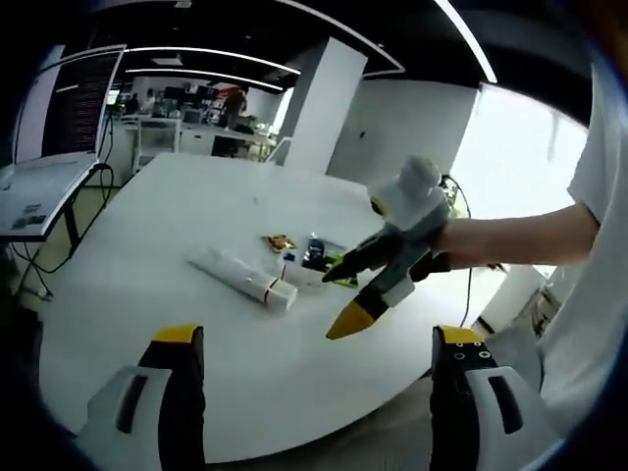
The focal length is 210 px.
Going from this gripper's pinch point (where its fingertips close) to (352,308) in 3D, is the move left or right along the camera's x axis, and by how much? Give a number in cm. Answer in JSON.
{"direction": "right", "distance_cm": 3.6}

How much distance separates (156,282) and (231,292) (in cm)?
12.5

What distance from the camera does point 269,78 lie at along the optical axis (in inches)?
188.67

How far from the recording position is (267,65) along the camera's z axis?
159.85 inches

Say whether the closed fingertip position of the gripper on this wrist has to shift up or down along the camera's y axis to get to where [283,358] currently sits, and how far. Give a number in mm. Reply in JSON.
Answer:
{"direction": "down", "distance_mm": 103}

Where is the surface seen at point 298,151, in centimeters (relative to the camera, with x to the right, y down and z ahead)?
(-28.5, -122.1, 286.0)

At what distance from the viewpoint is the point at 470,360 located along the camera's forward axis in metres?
0.060

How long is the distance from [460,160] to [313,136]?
2.096m

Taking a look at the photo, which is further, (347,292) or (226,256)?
(347,292)

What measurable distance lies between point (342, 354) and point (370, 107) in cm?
397.3

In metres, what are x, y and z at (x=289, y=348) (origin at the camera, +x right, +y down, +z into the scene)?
(-0.037, 0.148, 0.240)

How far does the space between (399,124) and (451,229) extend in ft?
10.824

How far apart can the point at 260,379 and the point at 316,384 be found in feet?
0.220

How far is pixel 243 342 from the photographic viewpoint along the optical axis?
223 millimetres

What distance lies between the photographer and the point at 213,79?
4.092m

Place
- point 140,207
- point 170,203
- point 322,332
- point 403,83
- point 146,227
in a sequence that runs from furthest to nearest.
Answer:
point 403,83 > point 170,203 > point 140,207 > point 146,227 > point 322,332

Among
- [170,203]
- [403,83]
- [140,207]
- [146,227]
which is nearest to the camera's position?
[146,227]

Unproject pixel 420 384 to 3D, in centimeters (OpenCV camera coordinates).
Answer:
(15.6, 22.7, 22.7)

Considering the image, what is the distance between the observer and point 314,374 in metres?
0.215

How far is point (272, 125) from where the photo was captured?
521.9 centimetres

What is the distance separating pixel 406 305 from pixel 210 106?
18.094ft

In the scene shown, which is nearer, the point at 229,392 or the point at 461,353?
the point at 461,353

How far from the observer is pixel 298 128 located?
2654 mm

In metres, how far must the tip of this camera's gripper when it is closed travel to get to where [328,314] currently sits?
0.208

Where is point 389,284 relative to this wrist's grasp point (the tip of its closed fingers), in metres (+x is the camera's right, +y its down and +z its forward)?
(0.071, -0.003, 0.066)

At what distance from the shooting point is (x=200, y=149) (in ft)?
6.334
